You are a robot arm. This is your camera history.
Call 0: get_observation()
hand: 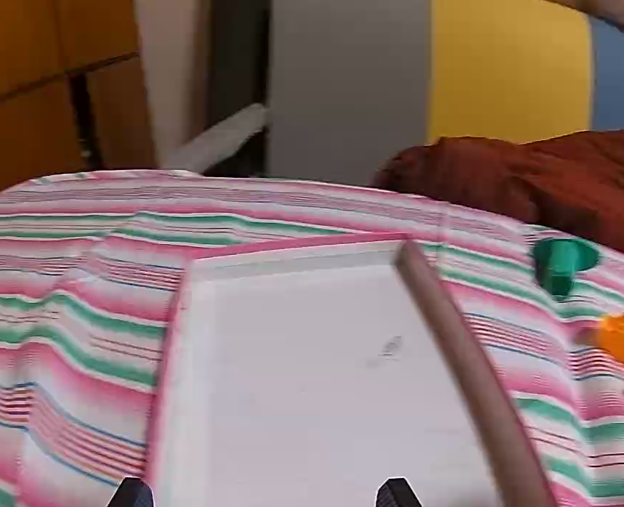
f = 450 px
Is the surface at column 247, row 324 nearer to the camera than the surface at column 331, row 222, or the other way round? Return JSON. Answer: {"value": "surface at column 247, row 324"}
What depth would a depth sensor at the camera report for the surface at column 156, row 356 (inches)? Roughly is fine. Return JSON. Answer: {"value_in": 12}
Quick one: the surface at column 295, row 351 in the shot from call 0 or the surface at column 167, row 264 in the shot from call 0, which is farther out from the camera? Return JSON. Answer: {"value": "surface at column 167, row 264 in the shot from call 0"}
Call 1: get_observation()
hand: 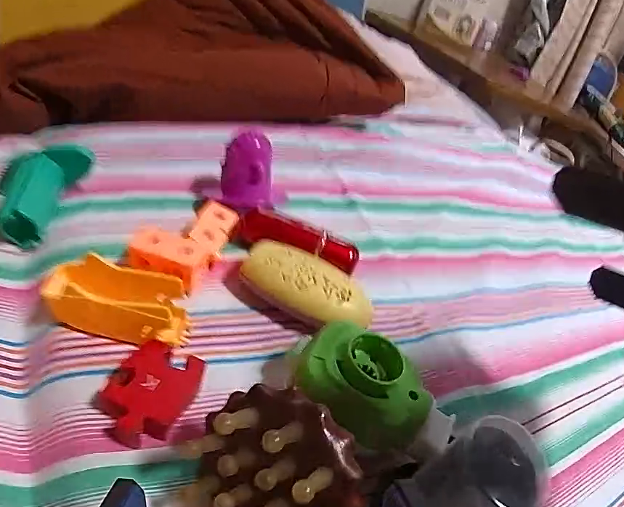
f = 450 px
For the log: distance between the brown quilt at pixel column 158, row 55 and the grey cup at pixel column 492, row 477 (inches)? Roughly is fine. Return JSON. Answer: {"value_in": 15}
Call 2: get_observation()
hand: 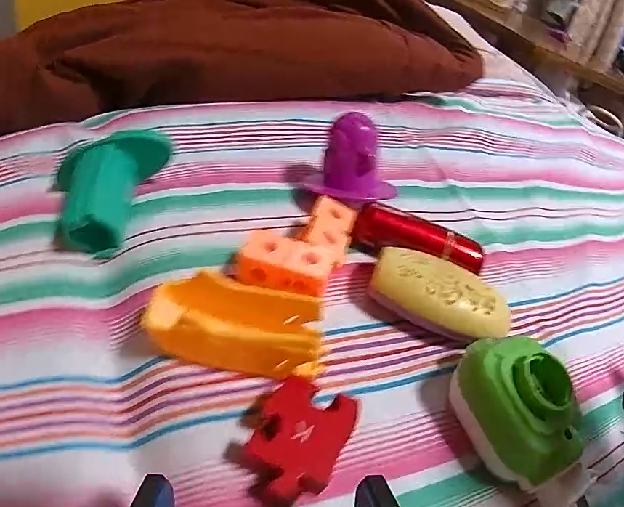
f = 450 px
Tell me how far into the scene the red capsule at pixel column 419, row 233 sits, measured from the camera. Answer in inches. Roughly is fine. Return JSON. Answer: {"value_in": 9}
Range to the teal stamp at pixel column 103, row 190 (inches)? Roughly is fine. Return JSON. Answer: {"value_in": 8}
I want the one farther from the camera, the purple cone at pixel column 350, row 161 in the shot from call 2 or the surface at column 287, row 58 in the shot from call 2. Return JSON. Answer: {"value": "surface at column 287, row 58 in the shot from call 2"}
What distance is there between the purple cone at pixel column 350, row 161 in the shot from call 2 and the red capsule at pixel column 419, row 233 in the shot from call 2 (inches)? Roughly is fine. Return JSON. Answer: {"value_in": 2}
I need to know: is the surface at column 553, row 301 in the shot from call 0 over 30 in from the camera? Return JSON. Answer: {"value": false}
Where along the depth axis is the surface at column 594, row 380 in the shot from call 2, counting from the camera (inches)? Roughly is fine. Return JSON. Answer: {"value_in": 8}
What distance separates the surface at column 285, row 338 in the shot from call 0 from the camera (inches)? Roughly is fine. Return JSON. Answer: {"value_in": 12}
